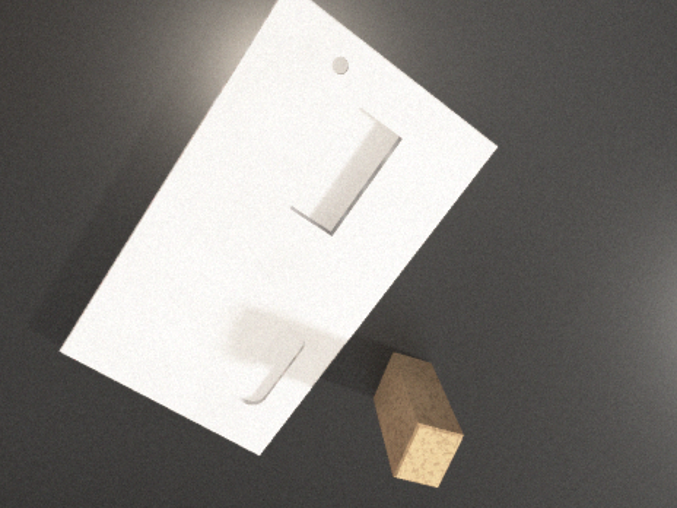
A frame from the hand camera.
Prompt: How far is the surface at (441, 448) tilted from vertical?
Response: 90°

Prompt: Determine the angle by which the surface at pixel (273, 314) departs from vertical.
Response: 90°

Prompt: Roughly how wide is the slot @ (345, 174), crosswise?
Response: 0.018 metres

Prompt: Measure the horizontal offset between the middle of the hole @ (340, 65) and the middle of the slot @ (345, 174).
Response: 0.035 metres

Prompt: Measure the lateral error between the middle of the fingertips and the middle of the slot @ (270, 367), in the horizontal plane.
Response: 0.042 metres

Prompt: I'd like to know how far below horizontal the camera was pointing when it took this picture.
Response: 71°

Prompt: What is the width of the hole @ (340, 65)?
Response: 0.005 metres

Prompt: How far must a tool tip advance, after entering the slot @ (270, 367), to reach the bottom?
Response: 0.003 metres

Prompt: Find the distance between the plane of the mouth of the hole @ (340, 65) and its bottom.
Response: 0.003 metres

